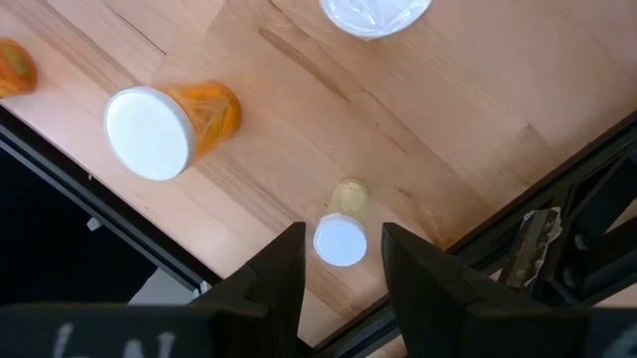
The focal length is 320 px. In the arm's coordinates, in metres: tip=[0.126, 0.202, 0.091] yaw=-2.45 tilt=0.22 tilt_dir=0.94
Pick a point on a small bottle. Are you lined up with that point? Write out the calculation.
Small bottle: at (340, 239)
Going straight down, the gripper lands at: (368, 146)
Gap right in the image ≈ -0.007 m
Gap up in the image ≈ -0.026 m
Image right, in the arm's axes = (cos(yaw), sin(yaw)) = (cos(-2.45), sin(-2.45)) = (-0.770, -0.638)
Image up, in the arm's axes = (-sin(yaw), cos(yaw)) = (0.638, -0.770)
Move = gap right × image right + gap up × image up = -0.007 × (-0.770, -0.638) + (-0.026) × (0.638, -0.770) = (-0.011, 0.024) m
New position = tip + move = (0.126, 0.202) + (-0.011, 0.024) = (0.115, 0.226) m
Length of the move = √((-0.011)² + 0.024²) = 0.026 m
Lined up (within 0.02 m)? 0.026 ≥ 0.02, so no
